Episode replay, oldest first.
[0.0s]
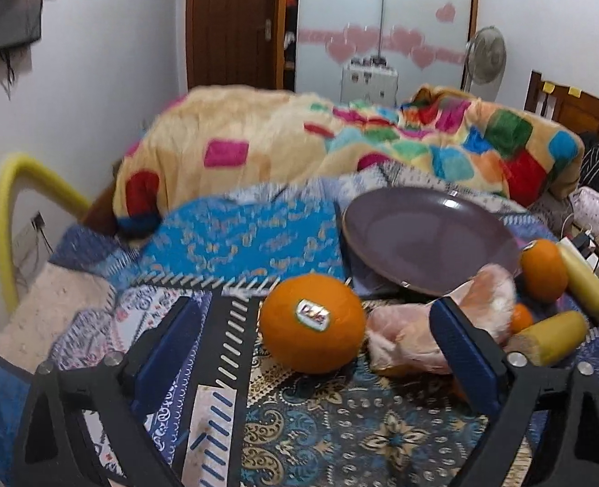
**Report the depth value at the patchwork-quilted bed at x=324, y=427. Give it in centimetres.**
14.0

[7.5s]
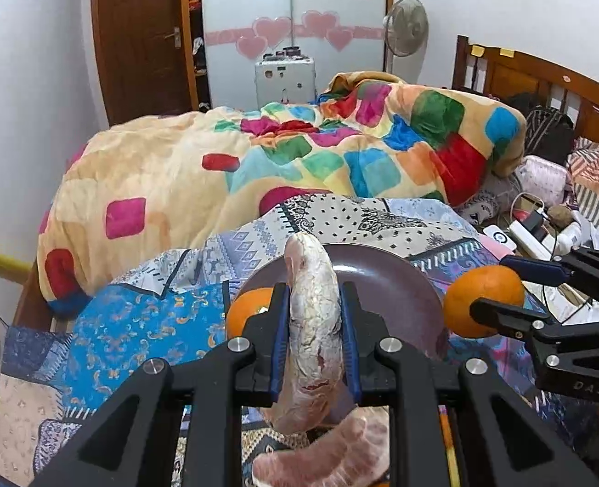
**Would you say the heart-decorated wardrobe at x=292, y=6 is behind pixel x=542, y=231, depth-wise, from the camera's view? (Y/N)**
Y

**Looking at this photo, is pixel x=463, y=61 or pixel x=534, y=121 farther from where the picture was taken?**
pixel x=463, y=61

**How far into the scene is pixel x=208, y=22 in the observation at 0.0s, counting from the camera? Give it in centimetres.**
186.6

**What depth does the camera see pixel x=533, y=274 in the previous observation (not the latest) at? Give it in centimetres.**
18.8

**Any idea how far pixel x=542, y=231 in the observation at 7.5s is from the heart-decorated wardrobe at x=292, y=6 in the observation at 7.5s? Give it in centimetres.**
195.0

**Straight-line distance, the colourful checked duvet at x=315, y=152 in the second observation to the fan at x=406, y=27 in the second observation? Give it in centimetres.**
139.4

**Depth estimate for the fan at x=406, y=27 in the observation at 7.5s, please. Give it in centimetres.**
123.4

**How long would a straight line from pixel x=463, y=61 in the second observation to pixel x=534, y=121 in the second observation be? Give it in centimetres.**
72.4

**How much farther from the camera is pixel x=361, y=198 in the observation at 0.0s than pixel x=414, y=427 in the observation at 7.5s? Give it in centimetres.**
27.0

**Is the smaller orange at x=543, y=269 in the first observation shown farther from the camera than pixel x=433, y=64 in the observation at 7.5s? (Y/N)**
N

